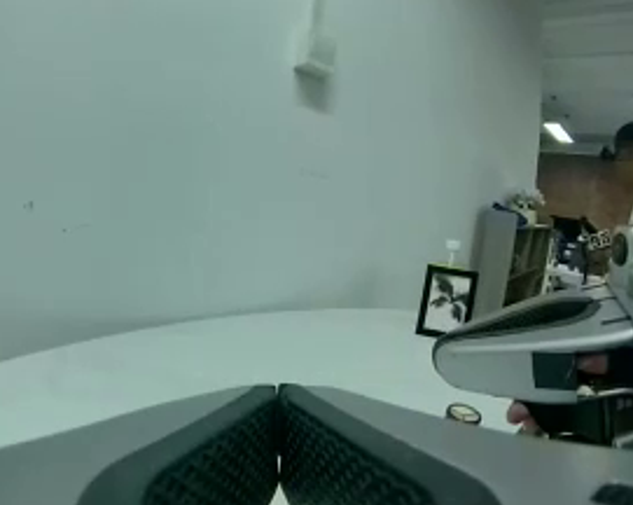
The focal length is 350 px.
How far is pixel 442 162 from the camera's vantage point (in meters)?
1.226

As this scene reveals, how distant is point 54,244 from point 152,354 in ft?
0.792

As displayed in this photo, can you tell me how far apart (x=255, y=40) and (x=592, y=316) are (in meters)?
0.722

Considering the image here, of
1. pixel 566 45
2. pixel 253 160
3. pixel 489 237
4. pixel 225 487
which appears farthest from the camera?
pixel 566 45

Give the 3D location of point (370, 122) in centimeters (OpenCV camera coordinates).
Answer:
(15.1, -35.1, 92.3)

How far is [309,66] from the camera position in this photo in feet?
2.320

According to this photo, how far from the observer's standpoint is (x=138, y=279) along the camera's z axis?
0.593 meters

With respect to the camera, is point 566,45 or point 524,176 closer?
point 524,176

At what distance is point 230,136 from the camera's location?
0.655 metres

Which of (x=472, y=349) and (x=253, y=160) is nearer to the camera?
(x=472, y=349)

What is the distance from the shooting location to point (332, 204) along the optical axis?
886 mm

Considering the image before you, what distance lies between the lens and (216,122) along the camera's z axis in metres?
0.627

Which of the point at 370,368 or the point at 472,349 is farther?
the point at 370,368

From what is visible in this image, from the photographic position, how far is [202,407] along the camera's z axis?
92 millimetres

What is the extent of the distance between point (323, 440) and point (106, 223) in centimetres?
57.5

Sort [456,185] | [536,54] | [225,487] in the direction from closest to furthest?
[225,487], [456,185], [536,54]

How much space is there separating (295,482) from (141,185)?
0.578m

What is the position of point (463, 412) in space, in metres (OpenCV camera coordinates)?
(0.208, 0.226, 0.470)

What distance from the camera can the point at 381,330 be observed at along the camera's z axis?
78.4 cm

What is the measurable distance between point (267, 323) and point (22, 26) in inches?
27.63

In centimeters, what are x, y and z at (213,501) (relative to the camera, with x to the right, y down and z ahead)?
(-2.4, 6.3, 7.7)

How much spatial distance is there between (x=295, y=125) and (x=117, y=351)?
58.0 centimetres

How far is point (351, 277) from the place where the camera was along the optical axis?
0.992m
